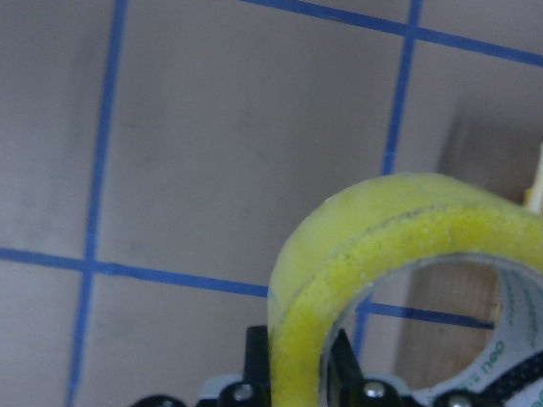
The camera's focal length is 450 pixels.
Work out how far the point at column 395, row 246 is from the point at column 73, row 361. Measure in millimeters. The Euclidean distance from the point at column 395, row 246 to the point at column 73, row 361 measures 346 mm.
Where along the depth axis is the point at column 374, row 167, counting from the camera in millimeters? The camera's distance to the point at column 374, row 167 comes out to 380 mm.
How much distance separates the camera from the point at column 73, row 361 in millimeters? From the lens, the point at column 73, row 361 is about 378 mm away.
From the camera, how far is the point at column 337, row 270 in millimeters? Looking through the camera, the point at column 337, row 270 is about 128 mm away.
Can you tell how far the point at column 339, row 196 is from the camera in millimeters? The camera's distance to the point at column 339, row 196 comes out to 170 mm.
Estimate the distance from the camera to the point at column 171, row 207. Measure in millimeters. The camera sees the point at column 171, row 207 at a depth of 369 mm.
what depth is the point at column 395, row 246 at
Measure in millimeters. From the lens, the point at column 395, row 246 is about 125 mm away.
